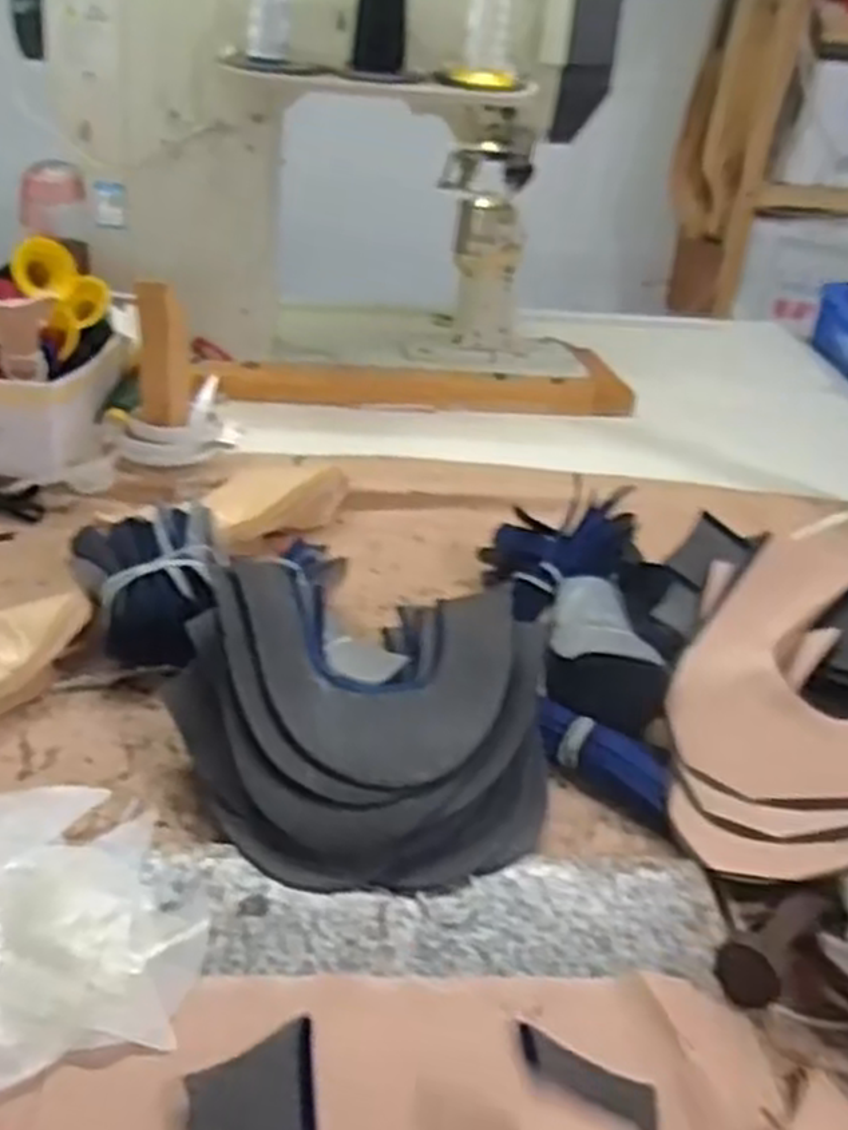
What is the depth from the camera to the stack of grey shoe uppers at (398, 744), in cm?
63.0
